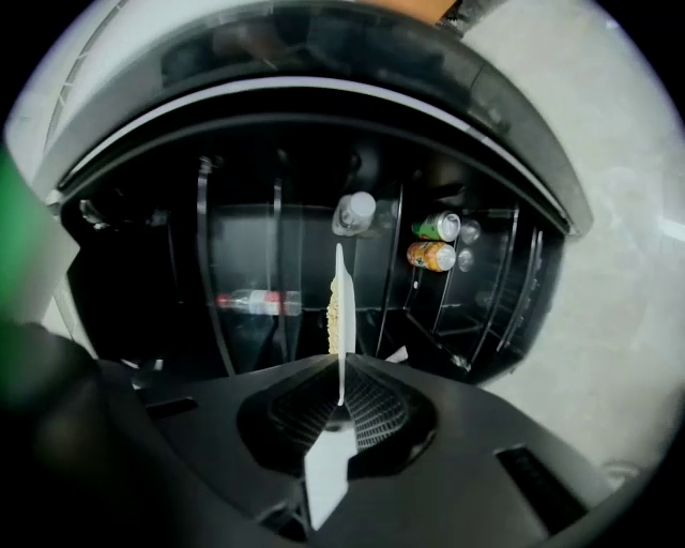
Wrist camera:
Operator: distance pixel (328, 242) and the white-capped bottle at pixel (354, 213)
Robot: ~18.2 cm.
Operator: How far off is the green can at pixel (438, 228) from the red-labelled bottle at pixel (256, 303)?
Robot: ~44.2 cm.
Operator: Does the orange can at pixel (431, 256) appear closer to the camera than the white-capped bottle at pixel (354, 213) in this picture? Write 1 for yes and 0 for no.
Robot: 0
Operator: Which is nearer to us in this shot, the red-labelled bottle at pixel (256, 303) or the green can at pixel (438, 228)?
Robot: The green can.
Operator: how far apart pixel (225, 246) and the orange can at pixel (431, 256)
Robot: ~50.4 cm.
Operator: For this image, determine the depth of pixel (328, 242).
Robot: ~40.2 cm.
